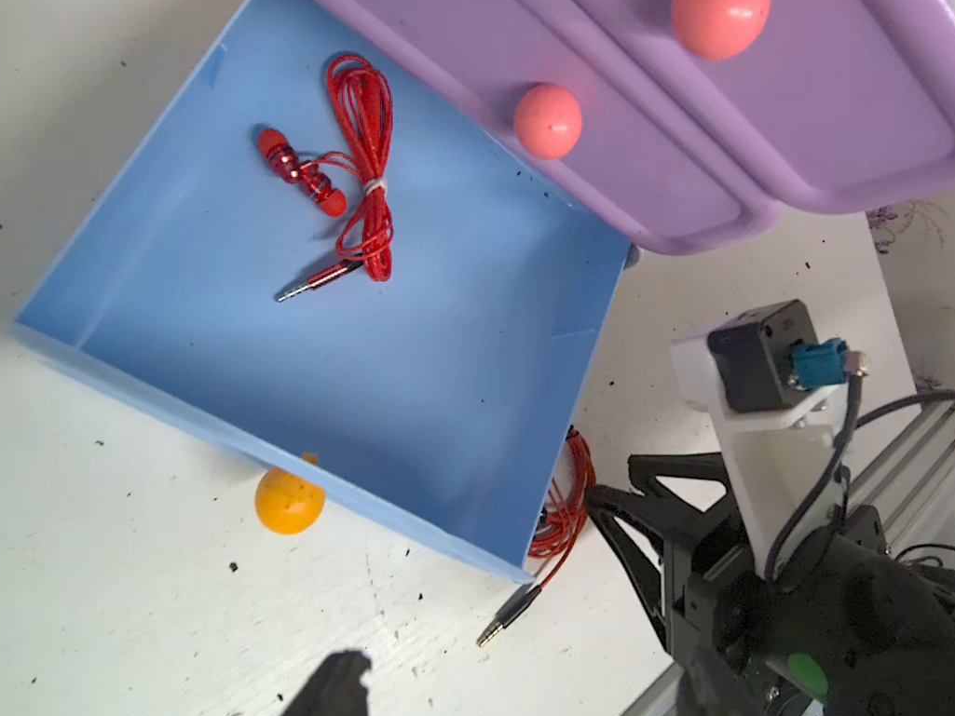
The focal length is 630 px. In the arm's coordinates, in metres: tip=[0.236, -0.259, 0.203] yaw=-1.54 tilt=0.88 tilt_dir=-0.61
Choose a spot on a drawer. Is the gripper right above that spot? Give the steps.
Drawer: at (444, 314)
Spot straight below the gripper: (236, 544)
Offset right in the image ≈ 0.090 m
Offset up in the image ≈ 0.098 m
Image right, in the arm's axes = (cos(yaw), sin(yaw)) = (cos(-1.54), sin(-1.54)) = (0.031, -1.000)
Image up, in the arm's axes = (-sin(yaw), cos(yaw)) = (1.000, 0.031)
Move = offset right × image right + offset up × image up = 0.090 × (0.031, -1.000) + 0.098 × (1.000, 0.031) = (0.101, -0.087) m
Target = tip + move = (0.236, -0.259) + (0.101, -0.087) = (0.337, -0.346) m
Length of the move = √(0.101² + (-0.087)²) = 0.133 m
Lined up (within 0.02 m)? 0.133 ≥ 0.02, so no
